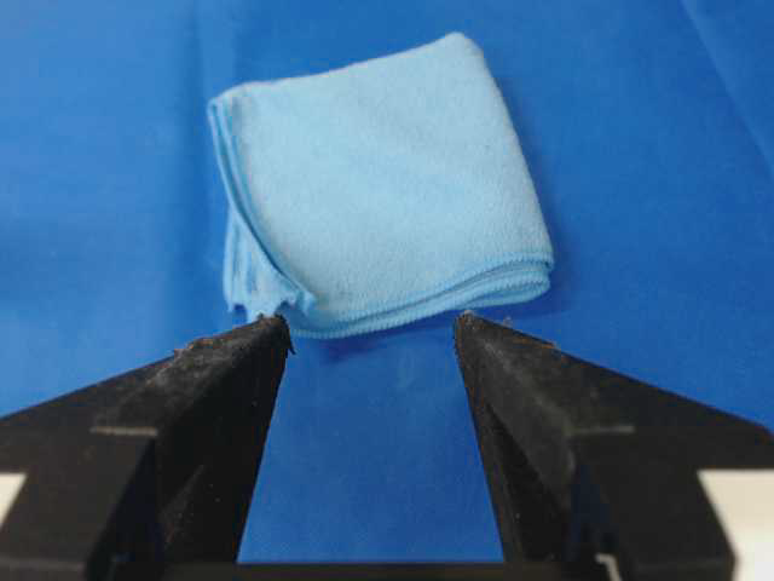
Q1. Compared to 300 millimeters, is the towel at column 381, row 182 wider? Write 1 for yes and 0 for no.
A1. 0

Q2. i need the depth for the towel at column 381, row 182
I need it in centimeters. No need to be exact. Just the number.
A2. 38

